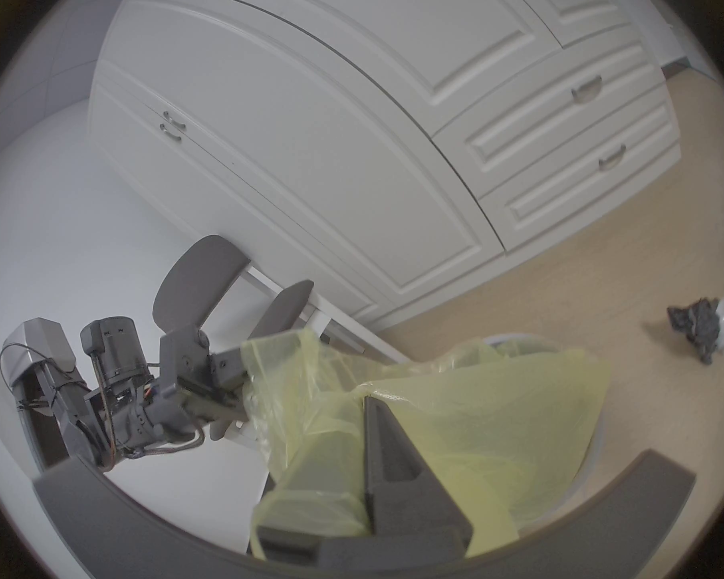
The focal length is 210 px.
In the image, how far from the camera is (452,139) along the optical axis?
0.35 metres

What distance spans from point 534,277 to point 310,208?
64.7 cm

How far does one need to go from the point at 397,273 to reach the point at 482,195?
1.069ft

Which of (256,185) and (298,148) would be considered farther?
(256,185)

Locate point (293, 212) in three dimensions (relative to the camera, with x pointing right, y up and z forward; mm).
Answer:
(-190, 217, 543)

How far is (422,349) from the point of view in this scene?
2.115 ft

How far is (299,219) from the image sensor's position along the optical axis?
1.828 feet

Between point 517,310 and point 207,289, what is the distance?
0.93m

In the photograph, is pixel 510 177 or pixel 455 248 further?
pixel 455 248

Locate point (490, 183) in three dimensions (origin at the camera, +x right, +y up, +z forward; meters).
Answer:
(0.296, 0.245, 0.397)

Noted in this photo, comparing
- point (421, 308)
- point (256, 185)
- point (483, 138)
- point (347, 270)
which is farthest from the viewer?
point (421, 308)

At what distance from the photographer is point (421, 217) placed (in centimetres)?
49.6

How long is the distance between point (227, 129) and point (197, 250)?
39.9cm

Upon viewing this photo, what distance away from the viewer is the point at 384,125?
364 mm

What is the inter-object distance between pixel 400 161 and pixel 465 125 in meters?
0.16

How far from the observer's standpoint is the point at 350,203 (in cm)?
50.3

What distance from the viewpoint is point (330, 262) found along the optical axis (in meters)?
0.65

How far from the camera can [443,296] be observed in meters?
0.68

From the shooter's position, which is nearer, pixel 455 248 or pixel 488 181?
pixel 488 181

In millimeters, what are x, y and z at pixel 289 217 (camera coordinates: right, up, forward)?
(-207, 208, 558)

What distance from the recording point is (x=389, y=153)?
404mm

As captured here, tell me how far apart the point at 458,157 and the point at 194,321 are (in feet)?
2.84

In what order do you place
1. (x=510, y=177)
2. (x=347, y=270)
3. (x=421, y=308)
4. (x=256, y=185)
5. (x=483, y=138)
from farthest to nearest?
(x=421, y=308) > (x=347, y=270) > (x=256, y=185) > (x=510, y=177) > (x=483, y=138)
